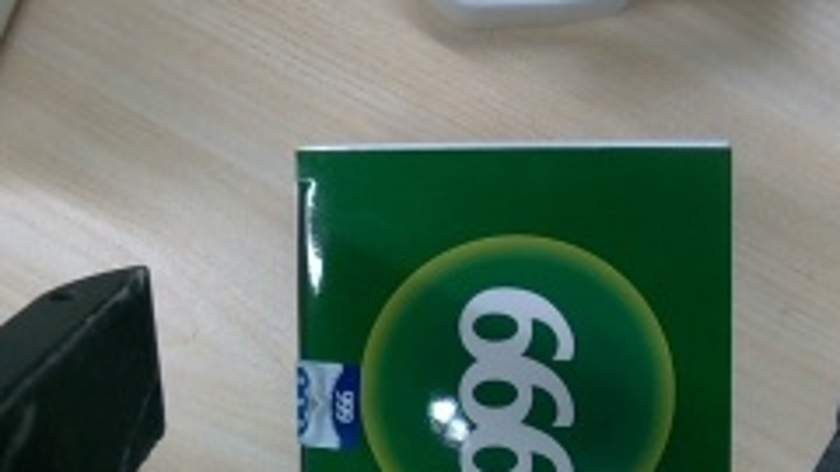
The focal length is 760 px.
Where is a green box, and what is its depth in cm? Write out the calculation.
Position in the image: (519, 267)
Edge pixels: (299, 388), (729, 388)
Size in pixels = 729 - 299 = 430 px
Real size ≈ 7.4 cm
Distance = focal length × real size / size in pixels = 760 × 7.4 / 430 = 13.1 cm
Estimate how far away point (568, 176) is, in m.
0.129
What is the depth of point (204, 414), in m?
0.211
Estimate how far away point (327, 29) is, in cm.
20.8
